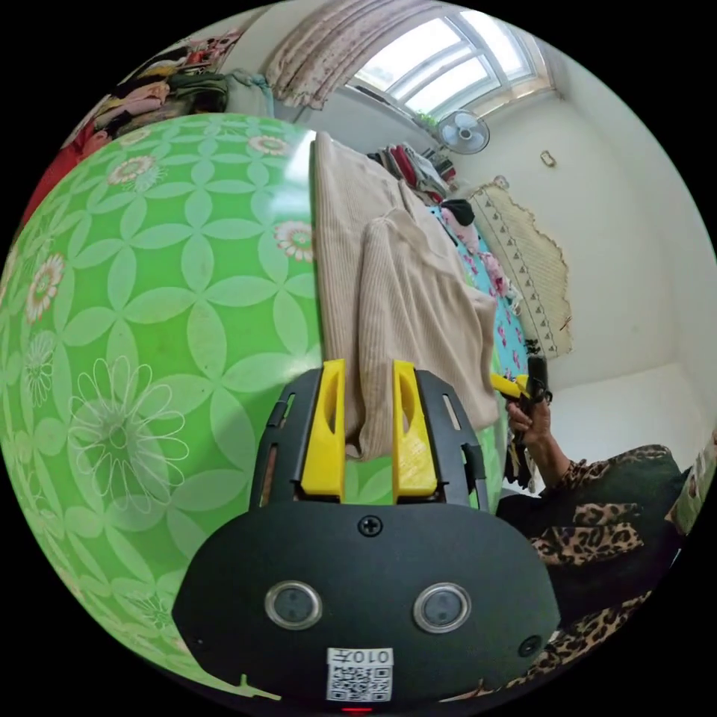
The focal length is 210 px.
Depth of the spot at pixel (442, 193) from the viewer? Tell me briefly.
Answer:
91.9 cm from the camera.
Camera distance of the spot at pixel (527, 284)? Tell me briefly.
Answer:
Depth: 189.8 cm.
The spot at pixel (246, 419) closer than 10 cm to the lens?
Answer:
nope
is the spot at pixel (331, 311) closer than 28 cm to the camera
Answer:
yep
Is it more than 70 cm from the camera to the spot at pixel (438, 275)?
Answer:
nope
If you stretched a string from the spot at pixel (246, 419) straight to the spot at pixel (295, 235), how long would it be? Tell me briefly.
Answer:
They're about 20.5 cm apart.
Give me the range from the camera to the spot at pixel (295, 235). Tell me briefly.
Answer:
Looks like 21.1 cm.
